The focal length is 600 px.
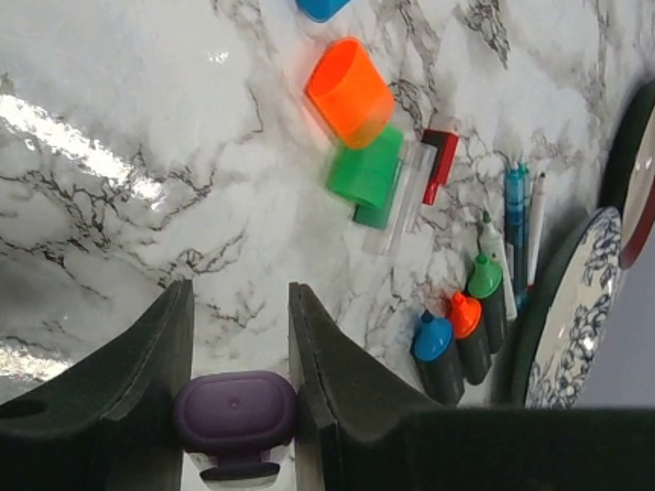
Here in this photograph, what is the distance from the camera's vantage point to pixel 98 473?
6.1 cm

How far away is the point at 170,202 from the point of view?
0.169 metres

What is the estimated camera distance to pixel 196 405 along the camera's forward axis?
0.104 metres

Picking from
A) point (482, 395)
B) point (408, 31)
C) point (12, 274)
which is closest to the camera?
point (12, 274)

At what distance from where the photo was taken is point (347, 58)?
0.198 meters

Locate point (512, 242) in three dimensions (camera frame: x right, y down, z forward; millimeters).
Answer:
(118, -2, 395)

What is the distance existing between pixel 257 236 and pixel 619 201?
0.448m

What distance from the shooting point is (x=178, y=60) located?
157 millimetres

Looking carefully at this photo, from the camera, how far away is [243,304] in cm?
20.7

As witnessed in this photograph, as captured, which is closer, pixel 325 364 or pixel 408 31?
pixel 325 364

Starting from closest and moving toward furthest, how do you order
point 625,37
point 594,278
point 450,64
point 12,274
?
point 12,274 → point 450,64 → point 625,37 → point 594,278

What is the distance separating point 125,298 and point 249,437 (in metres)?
0.078

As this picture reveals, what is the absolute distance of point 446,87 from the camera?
281mm

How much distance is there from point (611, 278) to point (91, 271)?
1.807ft

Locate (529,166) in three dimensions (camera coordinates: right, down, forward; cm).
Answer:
(13.1, -5.2, 40.0)

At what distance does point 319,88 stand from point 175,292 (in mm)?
95

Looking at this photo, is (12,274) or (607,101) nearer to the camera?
(12,274)

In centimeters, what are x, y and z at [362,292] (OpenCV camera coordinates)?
(1.5, 2.1, 27.0)

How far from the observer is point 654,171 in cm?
68.9

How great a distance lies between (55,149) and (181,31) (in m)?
0.047

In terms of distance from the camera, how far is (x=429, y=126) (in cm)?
27.8

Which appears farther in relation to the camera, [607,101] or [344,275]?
[607,101]

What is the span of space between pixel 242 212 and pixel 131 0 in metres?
0.075
